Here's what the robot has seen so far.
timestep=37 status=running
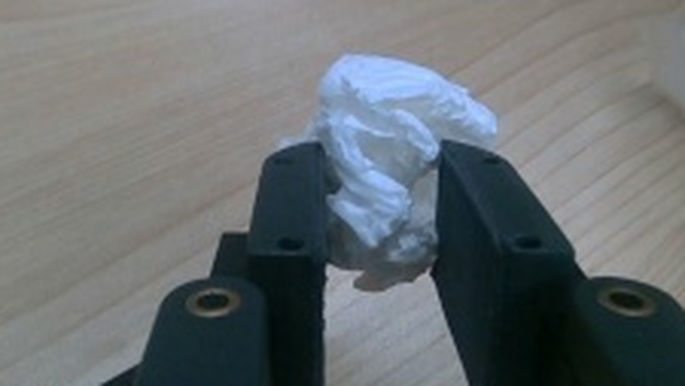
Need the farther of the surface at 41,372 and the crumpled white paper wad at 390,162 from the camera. the surface at 41,372
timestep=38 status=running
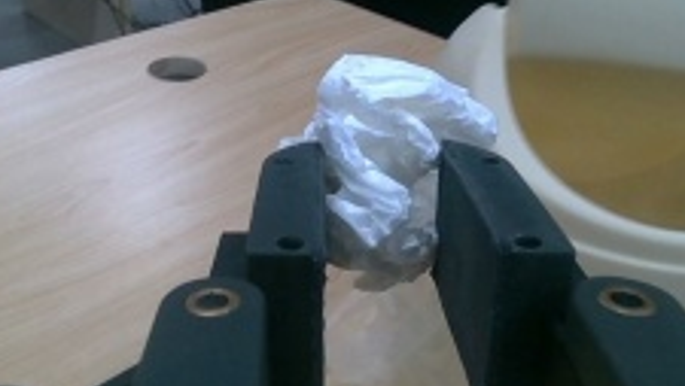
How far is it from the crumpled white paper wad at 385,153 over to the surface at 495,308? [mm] approximately 39 millimeters
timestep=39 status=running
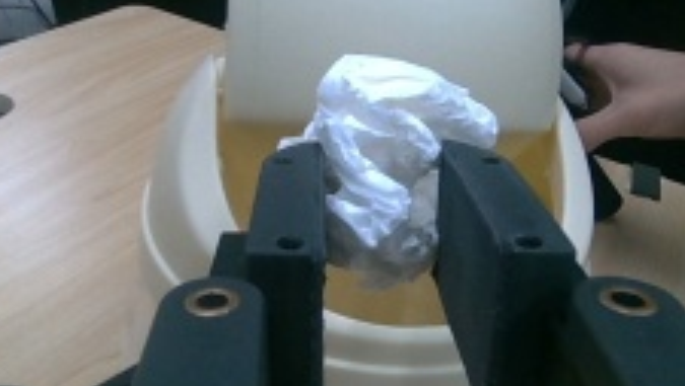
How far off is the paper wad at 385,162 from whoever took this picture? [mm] approximately 110 millimeters
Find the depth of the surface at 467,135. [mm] approximately 120 millimeters
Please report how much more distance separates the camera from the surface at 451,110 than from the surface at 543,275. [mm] approximately 40 millimeters
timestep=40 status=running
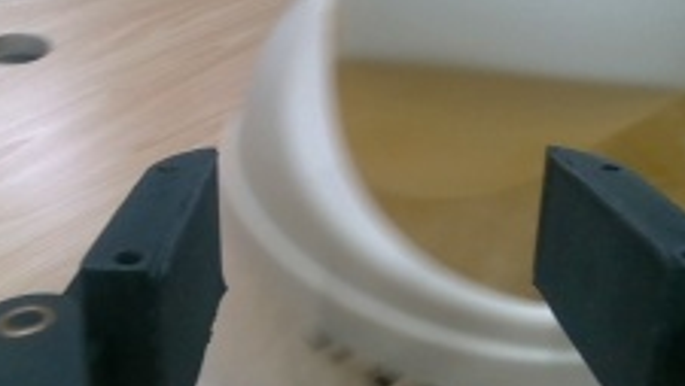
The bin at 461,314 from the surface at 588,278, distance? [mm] approximately 42 millimeters
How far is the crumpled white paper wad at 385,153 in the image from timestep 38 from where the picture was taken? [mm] approximately 110 millimeters
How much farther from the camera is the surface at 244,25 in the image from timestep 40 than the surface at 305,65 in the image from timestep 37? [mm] 333 millimeters
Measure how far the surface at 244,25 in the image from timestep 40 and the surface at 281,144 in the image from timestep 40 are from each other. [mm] approximately 432 millimeters
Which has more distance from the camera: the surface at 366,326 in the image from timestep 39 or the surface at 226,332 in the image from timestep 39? the surface at 366,326 in the image from timestep 39
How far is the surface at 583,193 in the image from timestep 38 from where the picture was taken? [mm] approximately 265 millimeters
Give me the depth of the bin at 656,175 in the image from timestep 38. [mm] approximately 258 millimeters
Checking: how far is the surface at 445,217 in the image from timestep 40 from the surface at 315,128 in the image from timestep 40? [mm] approximately 70 millimeters
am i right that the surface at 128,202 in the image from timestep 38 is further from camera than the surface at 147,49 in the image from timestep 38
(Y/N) N
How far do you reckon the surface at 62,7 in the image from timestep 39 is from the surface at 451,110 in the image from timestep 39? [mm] approximately 1654 millimeters
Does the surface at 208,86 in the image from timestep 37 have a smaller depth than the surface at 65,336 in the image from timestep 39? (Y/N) Y
